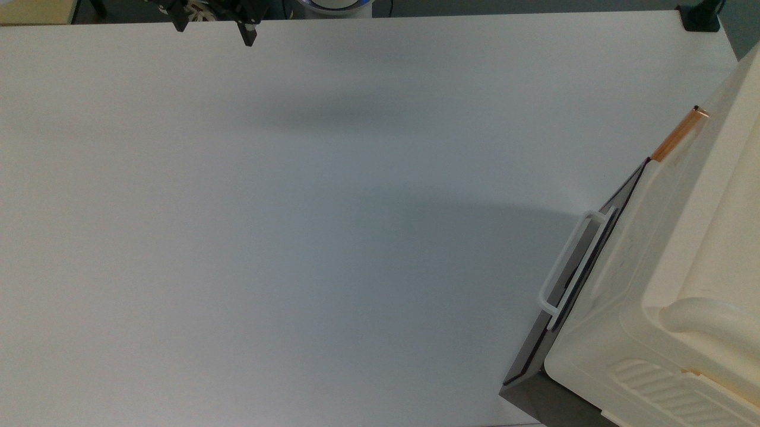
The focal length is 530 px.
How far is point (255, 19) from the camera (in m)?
0.593
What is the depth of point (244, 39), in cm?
63.4
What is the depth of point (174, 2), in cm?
63.3
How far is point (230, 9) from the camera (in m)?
0.591
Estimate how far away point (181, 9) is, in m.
0.649
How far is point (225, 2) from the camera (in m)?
0.591
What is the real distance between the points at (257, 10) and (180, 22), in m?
0.120
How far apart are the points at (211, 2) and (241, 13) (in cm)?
3.5
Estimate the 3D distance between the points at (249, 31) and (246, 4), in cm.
5.0
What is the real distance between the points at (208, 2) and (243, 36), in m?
0.058
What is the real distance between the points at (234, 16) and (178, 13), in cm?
9.3
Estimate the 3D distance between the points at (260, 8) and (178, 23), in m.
0.122
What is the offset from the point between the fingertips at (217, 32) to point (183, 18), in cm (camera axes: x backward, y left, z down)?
0.2, 4.1, -1.8
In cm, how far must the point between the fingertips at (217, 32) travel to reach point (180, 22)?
4.5
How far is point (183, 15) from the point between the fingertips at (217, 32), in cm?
4.5
